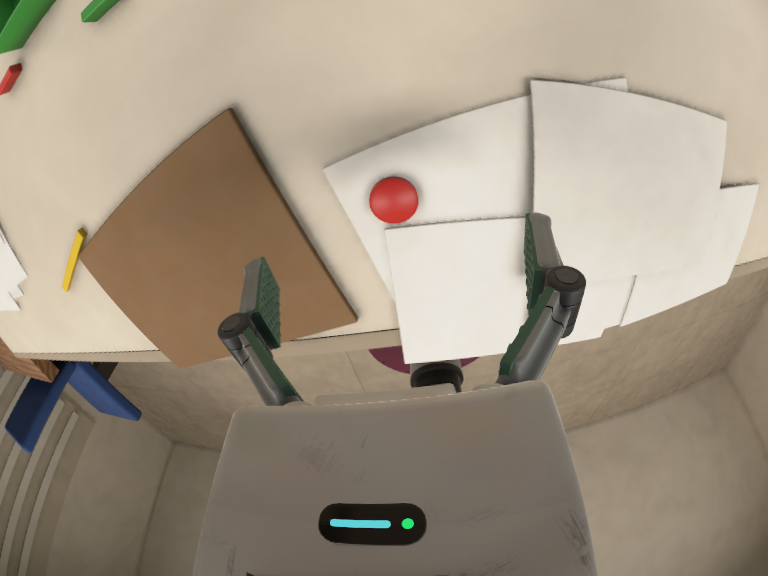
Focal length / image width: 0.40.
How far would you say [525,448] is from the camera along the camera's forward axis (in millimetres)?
46

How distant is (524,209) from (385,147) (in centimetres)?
11.8

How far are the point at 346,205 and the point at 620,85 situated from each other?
0.786 feet

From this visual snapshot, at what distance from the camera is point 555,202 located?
7.89 inches

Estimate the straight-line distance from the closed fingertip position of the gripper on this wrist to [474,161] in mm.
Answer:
101

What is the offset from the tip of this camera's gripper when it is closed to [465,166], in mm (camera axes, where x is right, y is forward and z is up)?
(53, 44, 68)

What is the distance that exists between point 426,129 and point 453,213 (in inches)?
2.68

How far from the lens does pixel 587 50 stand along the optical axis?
5.35 inches

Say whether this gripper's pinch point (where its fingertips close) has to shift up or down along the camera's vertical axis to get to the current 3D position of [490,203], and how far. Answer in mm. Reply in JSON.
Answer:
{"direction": "up", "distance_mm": 46}

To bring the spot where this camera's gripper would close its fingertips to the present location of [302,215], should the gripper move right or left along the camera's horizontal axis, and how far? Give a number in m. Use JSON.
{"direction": "left", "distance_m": 0.070}

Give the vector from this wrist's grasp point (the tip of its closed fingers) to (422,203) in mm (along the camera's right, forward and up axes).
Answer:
(24, 63, 44)

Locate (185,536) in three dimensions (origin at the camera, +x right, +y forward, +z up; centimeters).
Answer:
(-201.9, 188.7, -252.8)

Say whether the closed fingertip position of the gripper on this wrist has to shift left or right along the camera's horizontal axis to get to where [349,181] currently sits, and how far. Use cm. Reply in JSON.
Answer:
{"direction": "left", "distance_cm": 3.0}

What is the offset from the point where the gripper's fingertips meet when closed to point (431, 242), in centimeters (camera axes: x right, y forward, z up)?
(3.2, 8.1, 1.7)

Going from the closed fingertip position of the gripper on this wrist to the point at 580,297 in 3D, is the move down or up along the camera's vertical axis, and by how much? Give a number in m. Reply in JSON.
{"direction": "down", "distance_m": 0.022}

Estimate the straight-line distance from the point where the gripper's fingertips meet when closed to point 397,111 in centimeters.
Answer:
10.2

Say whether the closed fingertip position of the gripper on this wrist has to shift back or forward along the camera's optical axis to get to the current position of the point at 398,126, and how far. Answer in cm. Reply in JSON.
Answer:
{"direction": "forward", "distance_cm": 3.0}

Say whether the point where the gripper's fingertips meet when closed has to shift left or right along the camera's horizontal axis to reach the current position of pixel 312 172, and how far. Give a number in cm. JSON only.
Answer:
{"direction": "left", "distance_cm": 5.8}

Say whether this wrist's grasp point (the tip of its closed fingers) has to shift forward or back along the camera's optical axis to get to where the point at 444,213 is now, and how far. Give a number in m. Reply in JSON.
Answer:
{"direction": "forward", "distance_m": 0.068}

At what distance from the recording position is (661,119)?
14.9 centimetres
